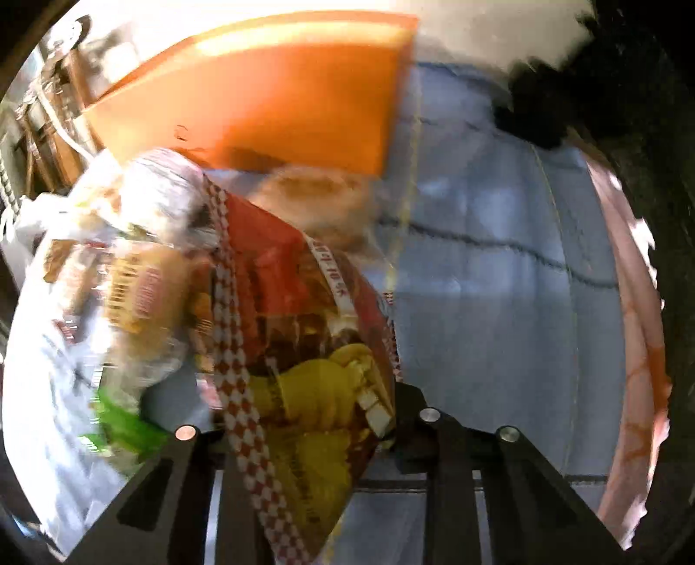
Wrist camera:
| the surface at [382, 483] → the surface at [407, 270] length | 5.1 in |
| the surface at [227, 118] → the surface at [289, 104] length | 1.8 in |
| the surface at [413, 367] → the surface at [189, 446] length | 4.7 in |
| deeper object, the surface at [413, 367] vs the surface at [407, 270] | The surface at [407, 270] |
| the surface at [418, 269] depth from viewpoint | 6.7 in |
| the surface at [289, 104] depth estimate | 4.7 in |
